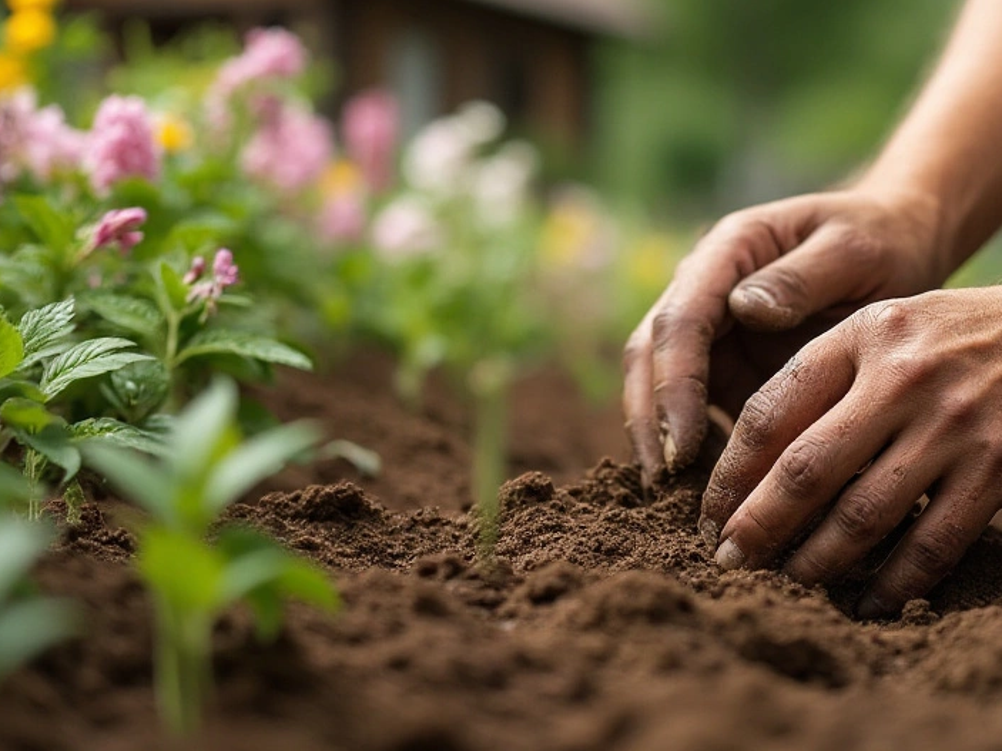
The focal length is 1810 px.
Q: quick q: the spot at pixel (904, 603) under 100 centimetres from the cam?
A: Yes
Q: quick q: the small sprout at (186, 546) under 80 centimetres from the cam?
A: Yes
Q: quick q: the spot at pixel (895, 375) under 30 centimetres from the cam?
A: No
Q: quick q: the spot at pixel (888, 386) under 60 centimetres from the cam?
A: No
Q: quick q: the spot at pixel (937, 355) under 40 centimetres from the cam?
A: No
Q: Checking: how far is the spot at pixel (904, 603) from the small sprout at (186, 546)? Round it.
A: Close to 13 inches.
